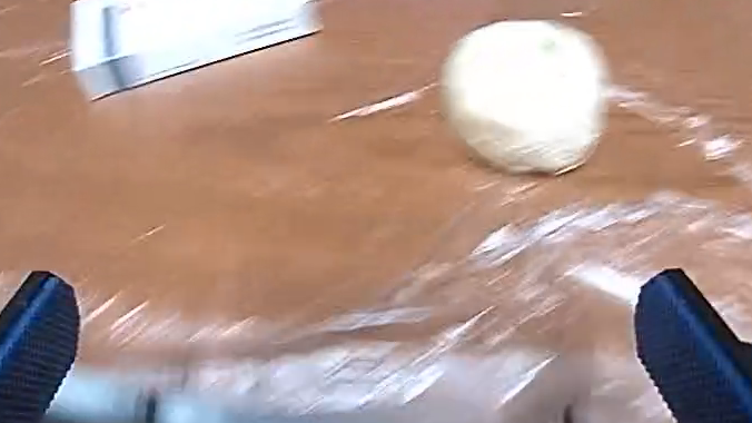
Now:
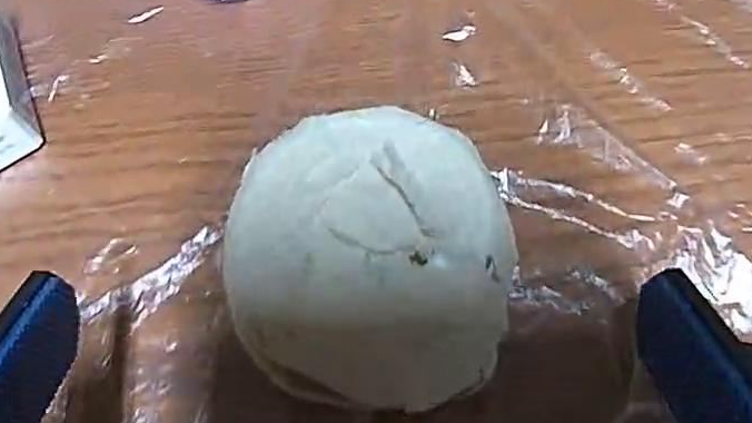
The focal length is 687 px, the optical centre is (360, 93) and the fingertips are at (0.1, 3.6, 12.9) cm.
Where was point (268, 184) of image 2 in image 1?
[476, 45]
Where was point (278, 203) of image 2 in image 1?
[485, 54]
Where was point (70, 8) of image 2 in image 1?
out of view
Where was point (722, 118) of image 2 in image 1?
[727, 77]
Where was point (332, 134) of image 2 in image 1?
[515, 30]
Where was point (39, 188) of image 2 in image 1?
[308, 55]
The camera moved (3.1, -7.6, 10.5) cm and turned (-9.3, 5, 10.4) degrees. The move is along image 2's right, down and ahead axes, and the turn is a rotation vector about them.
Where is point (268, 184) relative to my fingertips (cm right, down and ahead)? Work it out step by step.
Match in image 1: (476, 45)
Lens distortion: small
Corrected for the turn = (476, 45) rotated by (9.3, -5, -10.4) degrees = (397, -83)
Parallax in y = -83 - 184 = -267 px
Pixels from centre = -83 - 93 = -176 px
Depth = (focal length * move down - pixels from centre * move ahead) / parallax = (687 * (-7.6) - (-176) * 10.5) / (-267) = (-5221.2 - (-1848)) / (-267) = -3373.2 / (-267) = 12.6 cm
Right of the camera = (x - centre x) * depth / focal length = (268 - 360) * 12.6 / 687 = -1.7 cm
Down from the camera = (y - centre y) * depth / focal length = (184 - 93) * 12.6 / 687 = 1.7 cm
Offset = (right, down, depth) - fingertips = (-1.7, 1.7, 12.6) - (0.1, 3.6, 12.9) = (-1.8, -1.9, -0.3) cm
Would closing now pinch that exact spot? no
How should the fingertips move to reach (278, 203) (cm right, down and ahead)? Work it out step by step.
Match in image 1: (485, 54)
Lens distortion: small
Corrected for the turn = (485, 54) rotated by (9.3, -5, -10.4) degrees = (407, -75)
Parallax in y = -75 - 203 = -278 px
Pixels from centre = -75 - 93 = -168 px
Depth = (focal length * move down - pixels from centre * move ahead) / parallax = (687 * (-7.6) - (-168) * 10.5) / (-278) = (-5221.2 - (-1764)) / (-278) = -3457.2 / (-278) = 12.4 cm
Right of the camera = (x - centre x) * depth / focal length = (278 - 360) * 12.4 / 687 = -1.5 cm
Down from the camera = (y - centre y) * depth / focal length = (203 - 93) * 12.4 / 687 = 2.0 cm
Offset = (right, down, depth) - fingertips = (-1.5, 2.0, 12.4) - (0.1, 3.6, 12.9) = (-1.6, -1.6, -0.5) cm
Would closing now pinch that exact spot? maybe
